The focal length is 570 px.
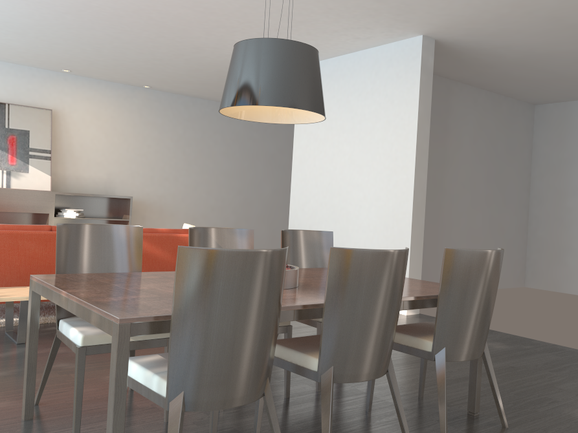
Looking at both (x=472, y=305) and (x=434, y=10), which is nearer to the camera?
(x=472, y=305)

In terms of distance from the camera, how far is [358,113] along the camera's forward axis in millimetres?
7138

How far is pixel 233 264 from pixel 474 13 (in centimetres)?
468

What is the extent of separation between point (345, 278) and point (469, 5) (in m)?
4.05

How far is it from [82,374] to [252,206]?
936cm

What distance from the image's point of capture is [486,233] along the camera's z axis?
29.8 ft

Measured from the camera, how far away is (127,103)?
33.6ft

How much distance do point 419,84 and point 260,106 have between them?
142 inches

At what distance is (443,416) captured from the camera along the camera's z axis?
2.82m

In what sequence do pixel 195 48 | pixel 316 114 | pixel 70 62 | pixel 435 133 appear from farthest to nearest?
pixel 70 62 > pixel 435 133 > pixel 195 48 > pixel 316 114

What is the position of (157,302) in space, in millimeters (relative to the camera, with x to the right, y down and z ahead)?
(-524, 342, 2308)

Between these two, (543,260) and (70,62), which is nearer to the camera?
(70,62)

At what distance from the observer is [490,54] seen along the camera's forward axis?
22.8 ft

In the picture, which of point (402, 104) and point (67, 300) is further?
point (402, 104)

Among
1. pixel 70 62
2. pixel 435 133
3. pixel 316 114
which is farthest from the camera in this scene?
pixel 70 62

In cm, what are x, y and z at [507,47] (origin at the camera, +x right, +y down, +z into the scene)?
(255, -198, 663)

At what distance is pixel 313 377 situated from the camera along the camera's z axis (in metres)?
2.48

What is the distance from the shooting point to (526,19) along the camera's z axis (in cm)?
568

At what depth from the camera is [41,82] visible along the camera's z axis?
30.7 ft

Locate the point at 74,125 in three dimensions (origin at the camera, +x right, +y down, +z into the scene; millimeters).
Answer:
(-3617, -1543, 9703)

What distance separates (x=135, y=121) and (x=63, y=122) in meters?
1.26

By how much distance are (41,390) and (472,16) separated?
5.03 meters

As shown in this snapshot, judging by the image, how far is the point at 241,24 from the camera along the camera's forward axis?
6.42 meters
